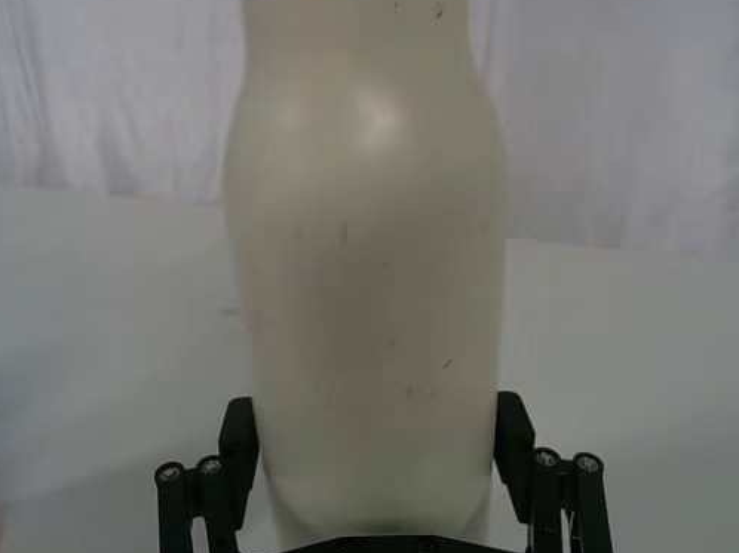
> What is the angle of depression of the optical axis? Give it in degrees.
28°.
